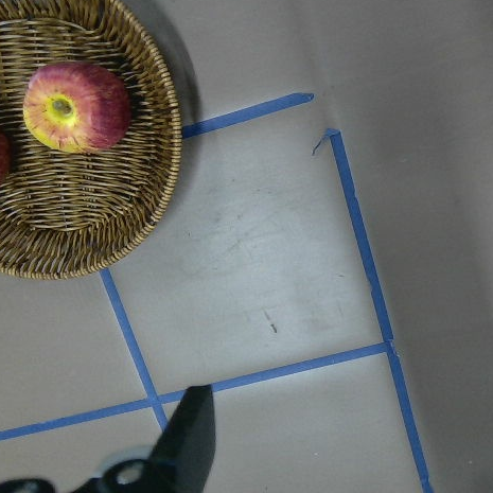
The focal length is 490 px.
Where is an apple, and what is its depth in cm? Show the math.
Position in the image: (75, 103)
Opposite edges: (77, 62), (77, 152)
Apparent size = 152 - 62 = 90 px
True size: about 6.5 cm
Depth = focal length * true size / apparent size = 490 * 6.5 / 90 = 35.4 cm
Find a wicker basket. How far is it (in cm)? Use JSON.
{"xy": [67, 214], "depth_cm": 42.9}
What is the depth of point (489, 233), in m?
0.424
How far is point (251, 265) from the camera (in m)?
0.439
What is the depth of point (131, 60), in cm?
39.3
